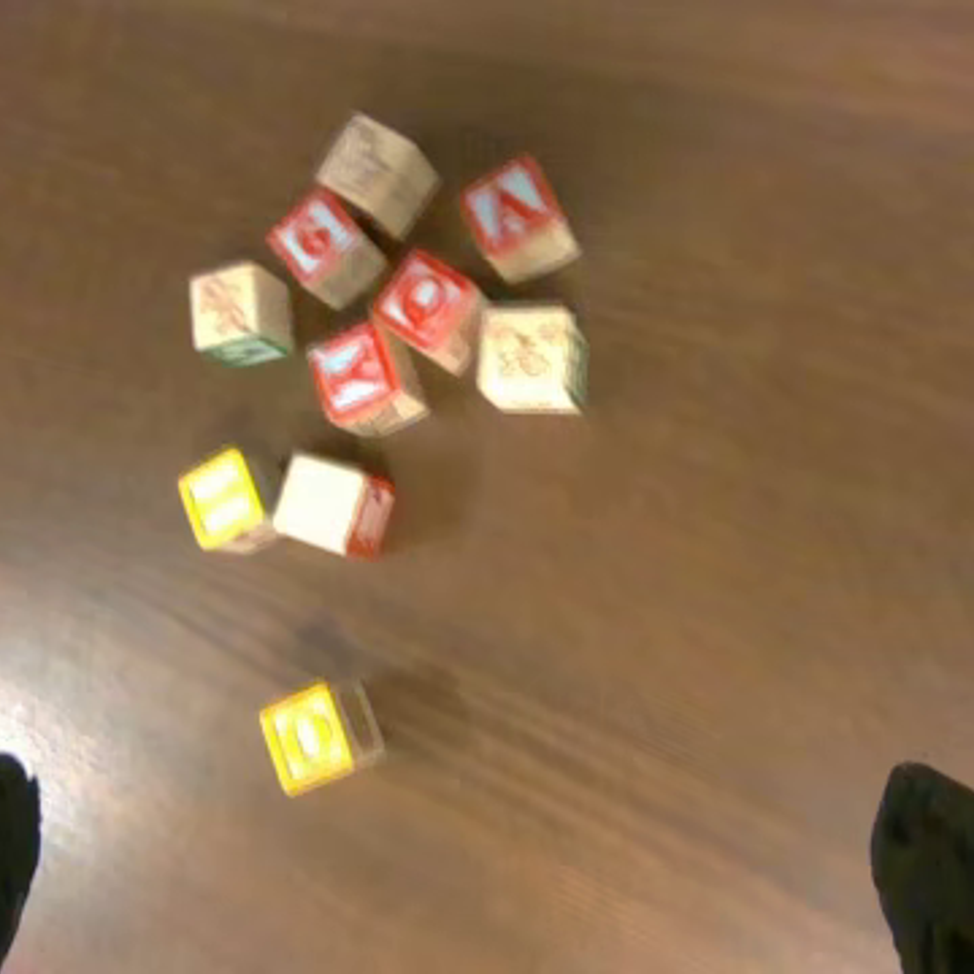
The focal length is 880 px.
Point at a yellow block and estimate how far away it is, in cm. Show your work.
Pixel: (301, 718)
Edges: (292, 695), (323, 782)
Size in the image = sqrt((323 - 292)^2 + (782 - 695)^2) = 92 px
Actual size: about 3.3 cm
Depth = focal length * actual size / size in the image = 880 * 3.3 / 92 = 31.6 cm
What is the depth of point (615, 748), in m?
0.310
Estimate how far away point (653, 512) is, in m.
0.320
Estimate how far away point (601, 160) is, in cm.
34.8
